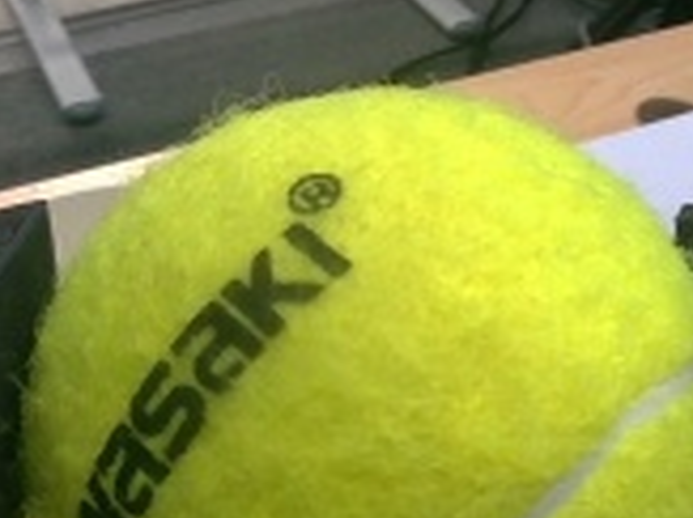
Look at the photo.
The fuzzy yellow tennis ball near (380, 430) is at a depth of 70 millimeters.
Along the camera's viewing axis, the point at (350, 197) is 79 millimeters out.
The 3D distance between the fuzzy yellow tennis ball near (380, 430) and the point at (99, 439) comes to 26 millimeters.
The 3D distance between the point at (350, 197) and the point at (469, 137) comes to 14 millimeters.
